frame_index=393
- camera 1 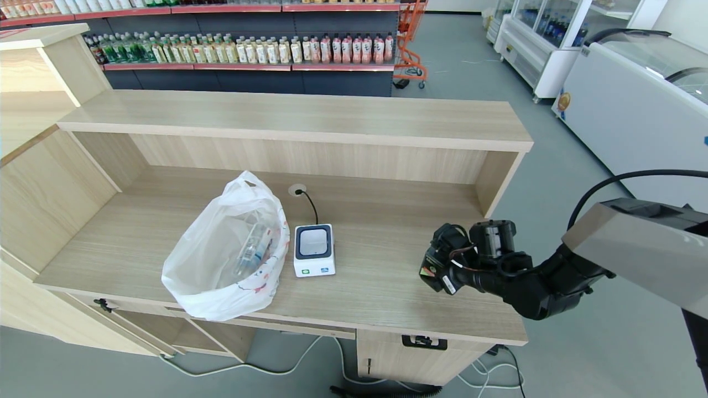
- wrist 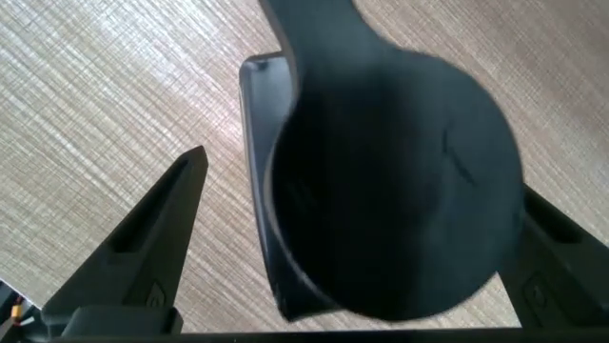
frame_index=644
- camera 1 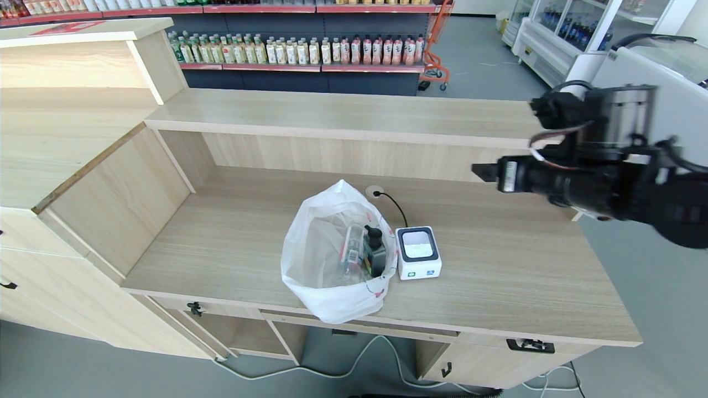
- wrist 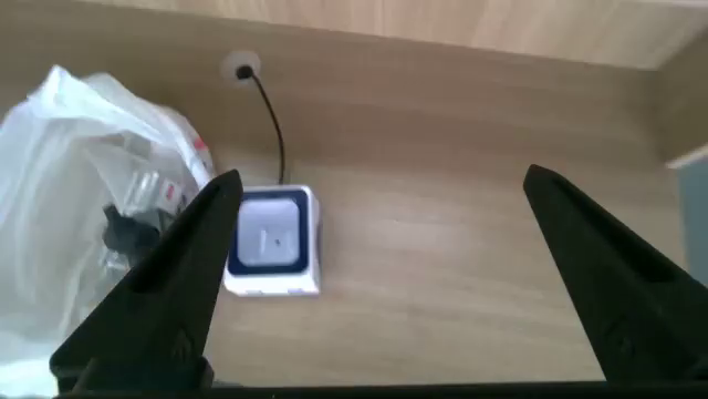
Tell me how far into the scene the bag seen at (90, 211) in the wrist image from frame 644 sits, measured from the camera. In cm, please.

~41.6 cm.

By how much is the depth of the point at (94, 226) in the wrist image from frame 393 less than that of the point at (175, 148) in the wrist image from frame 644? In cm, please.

23.8 cm.

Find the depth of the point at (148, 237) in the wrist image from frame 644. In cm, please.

~37.4 cm.

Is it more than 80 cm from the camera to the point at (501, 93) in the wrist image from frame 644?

No.

